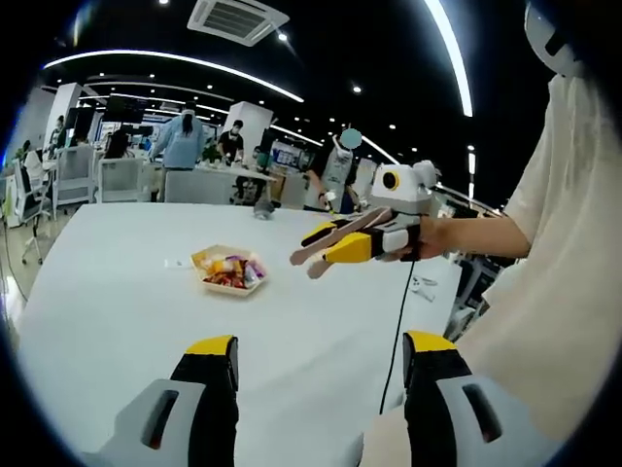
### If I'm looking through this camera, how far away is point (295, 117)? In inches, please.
Approximately 206 inches

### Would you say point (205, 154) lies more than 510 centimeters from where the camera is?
Nope

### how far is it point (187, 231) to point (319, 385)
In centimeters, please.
Approximately 66 centimeters

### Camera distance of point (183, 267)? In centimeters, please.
Approximately 46 centimeters

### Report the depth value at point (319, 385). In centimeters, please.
Approximately 29 centimeters

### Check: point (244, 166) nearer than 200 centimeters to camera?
Nope

